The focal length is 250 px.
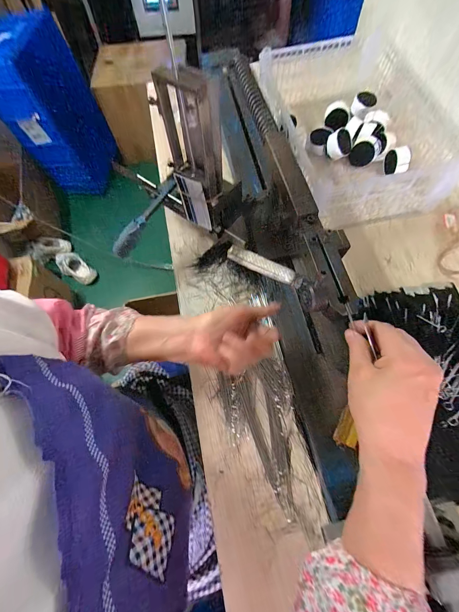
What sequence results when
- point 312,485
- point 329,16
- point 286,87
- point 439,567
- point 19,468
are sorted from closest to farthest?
1. point 19,468
2. point 439,567
3. point 312,485
4. point 286,87
5. point 329,16

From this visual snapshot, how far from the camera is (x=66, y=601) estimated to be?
12.6cm

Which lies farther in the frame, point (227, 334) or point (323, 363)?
point (323, 363)

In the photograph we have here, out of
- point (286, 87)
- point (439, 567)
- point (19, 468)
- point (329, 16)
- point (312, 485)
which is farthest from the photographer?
point (329, 16)

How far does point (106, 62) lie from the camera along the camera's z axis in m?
1.31

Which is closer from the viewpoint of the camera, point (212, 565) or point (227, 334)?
point (227, 334)

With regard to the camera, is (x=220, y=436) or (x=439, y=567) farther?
(x=220, y=436)

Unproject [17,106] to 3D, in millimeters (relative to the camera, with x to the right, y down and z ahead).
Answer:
(-943, -866, 1195)

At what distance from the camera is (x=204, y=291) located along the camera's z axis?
481 millimetres

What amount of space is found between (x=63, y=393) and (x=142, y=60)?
1.60m

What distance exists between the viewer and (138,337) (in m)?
0.32

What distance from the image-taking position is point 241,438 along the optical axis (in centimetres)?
37.4

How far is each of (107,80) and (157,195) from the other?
1244 millimetres

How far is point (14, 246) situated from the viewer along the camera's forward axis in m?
1.26

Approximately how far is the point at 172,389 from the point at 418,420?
14.43 inches

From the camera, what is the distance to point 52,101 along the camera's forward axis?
1.24m

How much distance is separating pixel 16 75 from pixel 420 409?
1710 mm

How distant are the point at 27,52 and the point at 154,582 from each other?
1.72 metres

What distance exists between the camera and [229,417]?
1.257 ft

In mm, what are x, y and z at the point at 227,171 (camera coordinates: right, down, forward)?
(-5, -291, 592)

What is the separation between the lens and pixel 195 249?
521 mm

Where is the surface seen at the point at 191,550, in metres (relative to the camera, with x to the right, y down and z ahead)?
(-0.054, 0.354, 0.333)

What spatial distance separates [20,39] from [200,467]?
1.67 meters
